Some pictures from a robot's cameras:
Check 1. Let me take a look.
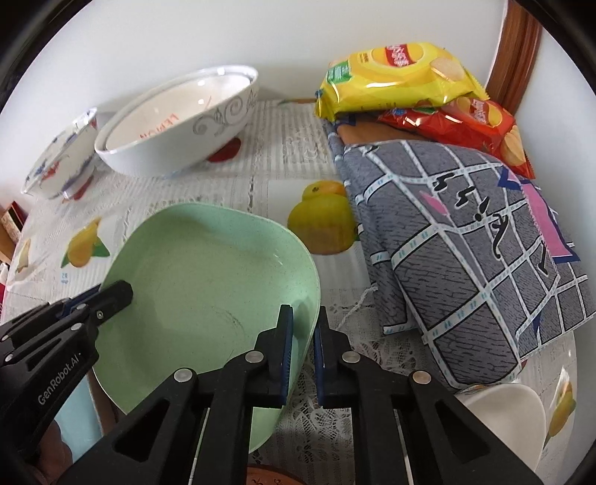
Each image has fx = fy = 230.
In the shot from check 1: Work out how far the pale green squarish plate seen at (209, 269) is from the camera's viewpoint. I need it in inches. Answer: 5.9 inches.
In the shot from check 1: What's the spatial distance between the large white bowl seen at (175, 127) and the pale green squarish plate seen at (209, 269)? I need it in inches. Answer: 4.4 inches.
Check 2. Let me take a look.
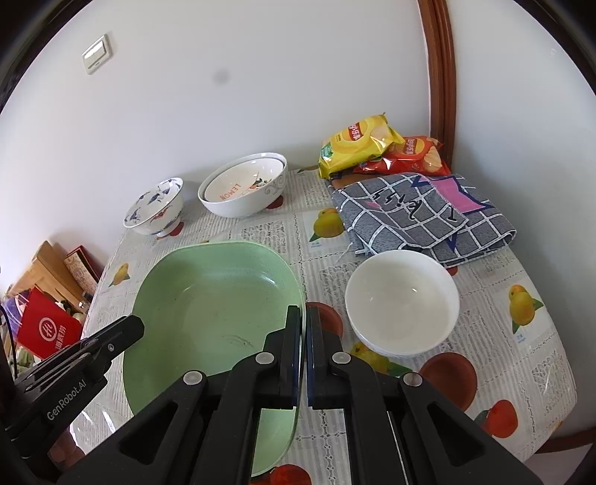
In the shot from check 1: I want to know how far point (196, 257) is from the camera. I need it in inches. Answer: 6.0 inches.
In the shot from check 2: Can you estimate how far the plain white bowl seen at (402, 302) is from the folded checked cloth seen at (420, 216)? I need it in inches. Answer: 5.9 inches.
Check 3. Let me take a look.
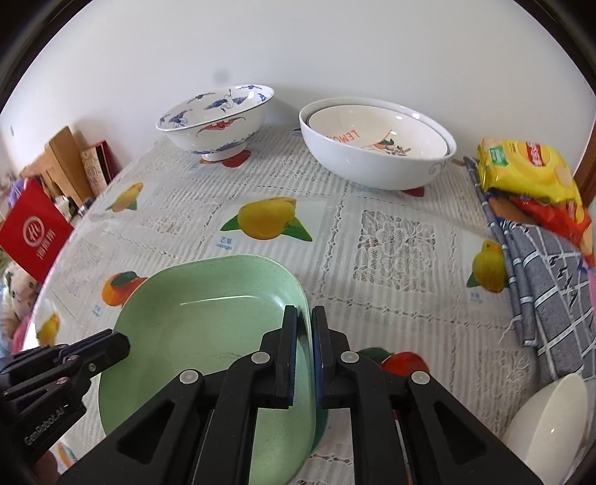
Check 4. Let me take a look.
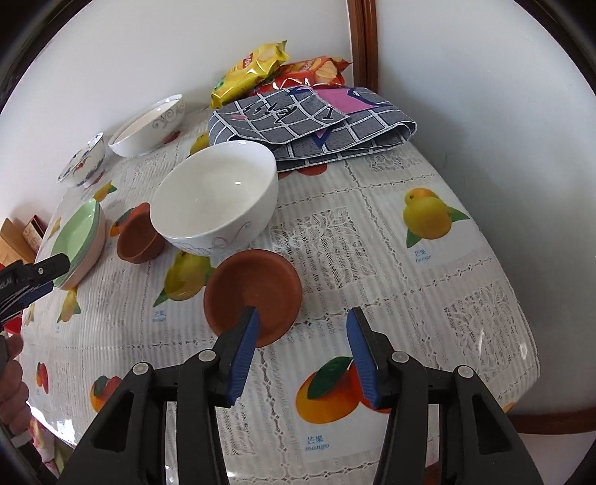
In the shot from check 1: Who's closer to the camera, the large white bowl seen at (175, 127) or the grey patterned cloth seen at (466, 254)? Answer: The grey patterned cloth.
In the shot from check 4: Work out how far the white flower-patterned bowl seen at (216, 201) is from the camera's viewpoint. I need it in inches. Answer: 8.7 inches.
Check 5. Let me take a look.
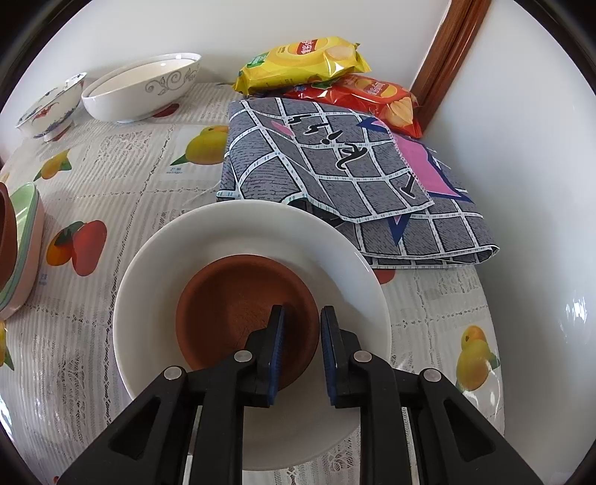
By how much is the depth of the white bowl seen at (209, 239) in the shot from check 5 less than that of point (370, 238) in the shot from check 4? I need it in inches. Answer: 3.5 inches.
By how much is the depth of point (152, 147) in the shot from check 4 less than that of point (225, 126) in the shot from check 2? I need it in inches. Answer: 4.5 inches.
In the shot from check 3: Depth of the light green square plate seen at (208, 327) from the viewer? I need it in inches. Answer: 5.5 inches.
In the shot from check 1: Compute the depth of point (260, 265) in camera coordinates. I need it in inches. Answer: 5.8 inches.
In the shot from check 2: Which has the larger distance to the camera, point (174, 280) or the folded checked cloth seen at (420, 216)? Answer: The folded checked cloth seen at (420, 216).
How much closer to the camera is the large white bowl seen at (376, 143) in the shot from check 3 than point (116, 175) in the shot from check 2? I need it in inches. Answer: 6.9 inches.
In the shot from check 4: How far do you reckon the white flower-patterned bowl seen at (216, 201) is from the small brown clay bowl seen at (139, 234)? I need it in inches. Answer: 4.2 inches.
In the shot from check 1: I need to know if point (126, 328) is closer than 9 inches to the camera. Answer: Yes.
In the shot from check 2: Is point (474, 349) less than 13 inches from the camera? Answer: Yes.
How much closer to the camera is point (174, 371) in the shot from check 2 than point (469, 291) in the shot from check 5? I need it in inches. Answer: 2.7 inches.
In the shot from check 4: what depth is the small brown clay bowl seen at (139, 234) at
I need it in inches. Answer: 8.7 inches.
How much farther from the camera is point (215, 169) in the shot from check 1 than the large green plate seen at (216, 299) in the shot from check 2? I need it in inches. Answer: 2.0 inches.
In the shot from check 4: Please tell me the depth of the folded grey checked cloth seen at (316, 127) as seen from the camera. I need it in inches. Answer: 10.0 inches.
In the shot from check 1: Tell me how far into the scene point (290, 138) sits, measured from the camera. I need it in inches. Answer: 8.9 inches.
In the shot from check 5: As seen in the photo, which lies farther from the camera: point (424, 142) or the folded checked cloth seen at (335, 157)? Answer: Point (424, 142).
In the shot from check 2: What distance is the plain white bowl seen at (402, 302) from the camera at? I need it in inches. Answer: 9.8 inches.
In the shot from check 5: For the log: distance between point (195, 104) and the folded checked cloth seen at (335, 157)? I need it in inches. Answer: 9.4 inches.
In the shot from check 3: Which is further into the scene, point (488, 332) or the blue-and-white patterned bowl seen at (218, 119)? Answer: The blue-and-white patterned bowl seen at (218, 119).
